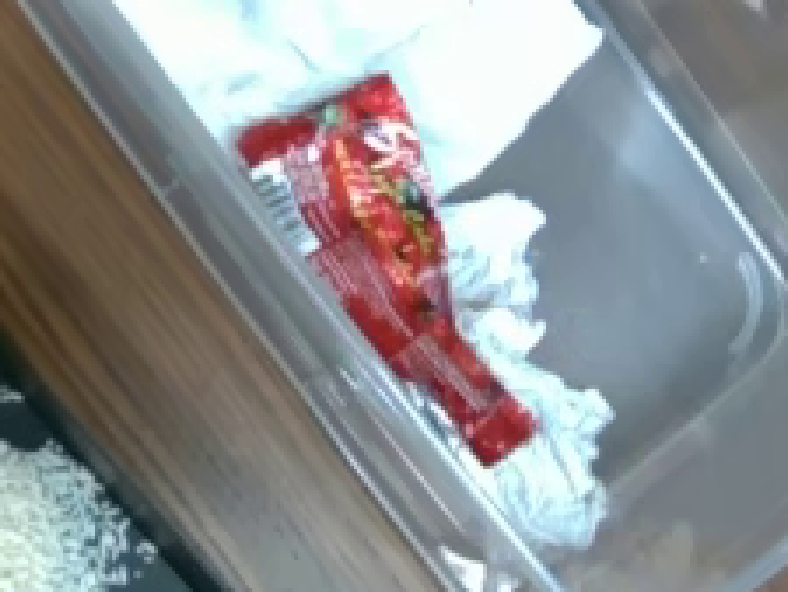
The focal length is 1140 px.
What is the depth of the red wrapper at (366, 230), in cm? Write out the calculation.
Actual size: about 10.9 cm
Endpoints: (315, 110), (445, 412)
Size in pixels = sqrt((445 - 315)^2 + (412 - 110)^2) = 329 px
Depth = focal length * actual size / size in pixels = 1140 * 10.9 / 329 = 37.8 cm
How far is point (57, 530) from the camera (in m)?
0.396
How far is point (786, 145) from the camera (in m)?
0.400
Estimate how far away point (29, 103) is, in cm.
39.9
